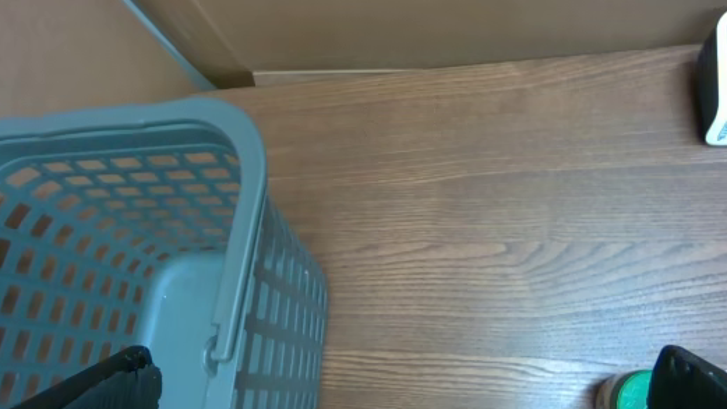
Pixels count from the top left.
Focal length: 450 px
Query: Guess how far the spot at column 662, row 198 is from the lens.
Result: 0.479 m.
Query: quick q: the grey basket located at column 98, row 240 farther from cam than the spot at column 452, row 73?
Result: No.
Query: Quick sanity check: the spot at column 493, row 272 more than 0.9 m out from the camera?
Result: No.
Query: I want to know how far the spot at column 13, row 143 is from the camera.
Result: 0.340 m.
Query: Depth-wise, the spot at column 625, row 338 or the spot at column 470, row 41: which comes first?
Result: The spot at column 625, row 338.
Query: Estimate the real-world distance between the grey basket located at column 98, row 240 and the spot at column 493, row 272.
Result: 0.422 m.
